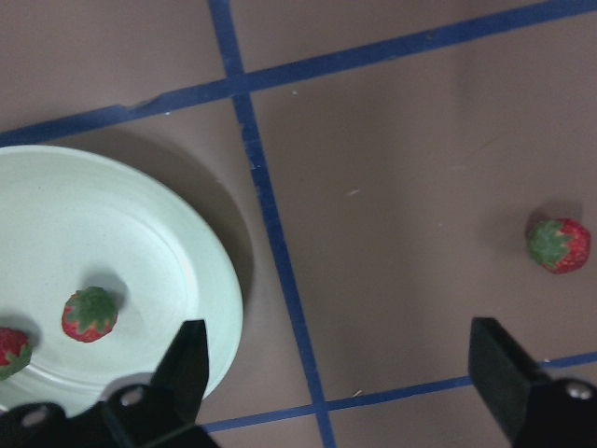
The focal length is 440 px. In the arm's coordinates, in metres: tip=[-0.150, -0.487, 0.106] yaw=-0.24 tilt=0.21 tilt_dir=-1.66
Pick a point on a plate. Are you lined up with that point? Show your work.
Plate: at (88, 221)
Spot straight below the gripper: (322, 213)
Error right in the image ≈ -0.135 m
Error up in the image ≈ 0.002 m
Image right, in the arm's axes = (cos(yaw), sin(yaw)) = (cos(-0.24), sin(-0.24)) = (0.971, -0.238)
Image up, in the arm's axes = (-sin(yaw), cos(yaw)) = (0.238, 0.971)
Move = error right × image right + error up × image up = -0.135 × (0.971, -0.238) + 0.002 × (0.238, 0.971) = (-0.131, 0.034) m
New position = tip + move = (-0.150, -0.487) + (-0.131, 0.034) = (-0.281, -0.453) m
Length of the move = √((-0.131)² + 0.034²) = 0.135 m
Lined up (within 0.02 m)? 0.135 ≥ 0.02, so no
